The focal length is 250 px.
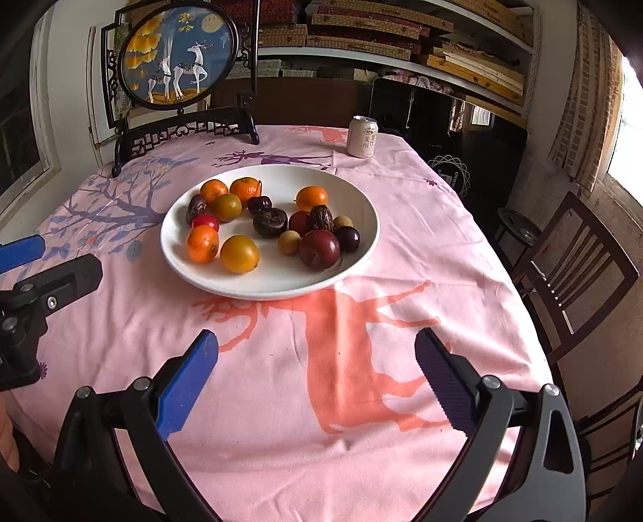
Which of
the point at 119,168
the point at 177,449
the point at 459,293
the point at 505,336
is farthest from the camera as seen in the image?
the point at 119,168

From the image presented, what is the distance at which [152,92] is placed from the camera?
389 mm

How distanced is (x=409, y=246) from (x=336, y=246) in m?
0.109

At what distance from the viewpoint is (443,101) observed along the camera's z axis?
0.914m

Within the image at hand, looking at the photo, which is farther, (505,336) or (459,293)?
(459,293)

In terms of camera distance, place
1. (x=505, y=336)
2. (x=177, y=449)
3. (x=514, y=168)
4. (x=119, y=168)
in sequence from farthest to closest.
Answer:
(x=514, y=168), (x=119, y=168), (x=505, y=336), (x=177, y=449)

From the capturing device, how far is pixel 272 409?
6.17 inches

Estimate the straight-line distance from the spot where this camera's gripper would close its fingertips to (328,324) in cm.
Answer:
8.7

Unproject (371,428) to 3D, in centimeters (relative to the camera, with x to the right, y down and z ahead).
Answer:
(3.7, 11.4, 14.0)

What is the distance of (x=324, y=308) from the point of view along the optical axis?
0.226 m

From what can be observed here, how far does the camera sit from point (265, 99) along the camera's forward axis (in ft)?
3.418

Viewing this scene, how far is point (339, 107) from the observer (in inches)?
41.04

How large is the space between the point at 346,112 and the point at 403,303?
113.2 centimetres

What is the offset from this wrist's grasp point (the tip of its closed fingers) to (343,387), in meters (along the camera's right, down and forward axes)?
(0.019, 0.060, 0.044)

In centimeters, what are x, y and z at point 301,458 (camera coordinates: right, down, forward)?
(-1.1, 12.9, 12.4)

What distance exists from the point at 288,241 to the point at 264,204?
0.074 m

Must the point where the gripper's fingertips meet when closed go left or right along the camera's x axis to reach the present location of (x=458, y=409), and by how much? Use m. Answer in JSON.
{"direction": "right", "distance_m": 0.048}

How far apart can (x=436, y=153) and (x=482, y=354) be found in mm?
1207

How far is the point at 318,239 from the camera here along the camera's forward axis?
0.234m

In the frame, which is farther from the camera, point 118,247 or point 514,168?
point 514,168

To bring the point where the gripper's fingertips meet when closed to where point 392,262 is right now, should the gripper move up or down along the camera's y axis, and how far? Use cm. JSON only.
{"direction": "up", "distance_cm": 3.6}

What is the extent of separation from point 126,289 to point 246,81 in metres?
1.249

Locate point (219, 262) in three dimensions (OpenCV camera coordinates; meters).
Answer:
(-0.105, 0.000, 0.249)

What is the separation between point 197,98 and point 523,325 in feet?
2.508

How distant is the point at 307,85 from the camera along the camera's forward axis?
0.988 m

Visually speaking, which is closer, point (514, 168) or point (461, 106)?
point (461, 106)

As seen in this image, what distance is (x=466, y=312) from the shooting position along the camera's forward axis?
22.6 cm
